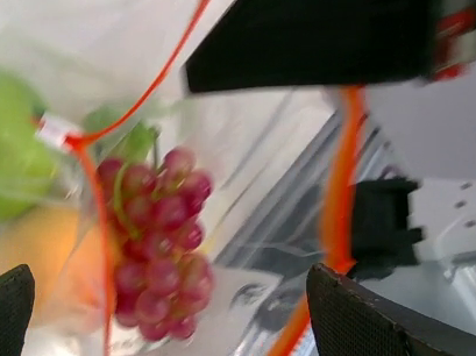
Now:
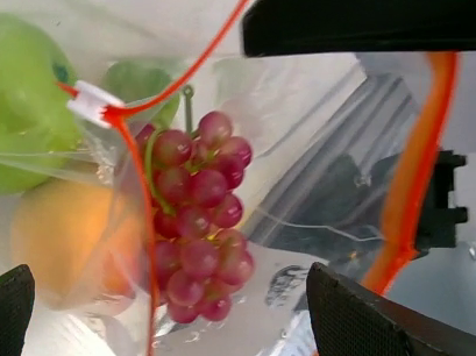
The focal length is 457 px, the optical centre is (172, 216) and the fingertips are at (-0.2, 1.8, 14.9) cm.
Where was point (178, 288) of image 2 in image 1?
[145, 305]
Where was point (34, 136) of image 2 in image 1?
[13, 166]
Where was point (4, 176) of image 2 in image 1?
out of view
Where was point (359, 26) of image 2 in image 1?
[274, 68]
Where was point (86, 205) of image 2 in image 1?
[59, 229]
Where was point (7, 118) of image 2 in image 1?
out of view
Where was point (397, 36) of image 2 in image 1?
[305, 76]
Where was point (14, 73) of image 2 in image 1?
out of view
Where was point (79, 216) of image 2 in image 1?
[53, 240]
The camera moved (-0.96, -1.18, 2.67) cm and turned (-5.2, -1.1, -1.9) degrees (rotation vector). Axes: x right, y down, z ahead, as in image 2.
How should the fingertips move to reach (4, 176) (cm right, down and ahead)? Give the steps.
In image 1: out of view, so can't triangulate
Estimated depth: about 21.1 cm
Right of the camera = (x - centre x) * depth / focal length = (4 - 172) * 21.1 / 457 = -7.8 cm
Down from the camera = (y - centre y) * depth / focal length = (176 - 216) * 21.1 / 457 = -1.8 cm
From the fingertips = (right, down, depth) - fingertips = (-7.8, -1.8, 21.1) - (-0.2, 1.8, 14.9) = (-7.6, -3.6, 6.2) cm
Would the fingertips close on that exact spot? no
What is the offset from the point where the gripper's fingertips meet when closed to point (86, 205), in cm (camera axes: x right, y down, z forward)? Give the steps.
In image 1: (59, 229)
Lens distortion: small
Without the rotation = (59, 229) rotated by (5.2, 1.1, 1.9) degrees = (68, 184)
Disparity in y = 184 - 205 = -21 px
Pixels from centre = 184 - 216 = -32 px
Depth = (focal length * move down - pixels from centre * move ahead) / disparity = (457 * (-1.18) - (-32) * 2.67) / (-21) = (-539.26 - (-85.44)) / (-21) = -453.82 / (-21) = 21.6 cm
Right of the camera = (x - centre x) * depth / focal length = (86 - 172) * 21.6 / 457 = -4.1 cm
Down from the camera = (y - centre y) * depth / focal length = (205 - 216) * 21.6 / 457 = -0.5 cm
From the fingertips = (right, down, depth) - fingertips = (-4.1, -0.5, 21.6) - (-0.2, 1.8, 14.9) = (-3.9, -2.3, 6.7) cm
Would the fingertips close on that exact spot? no
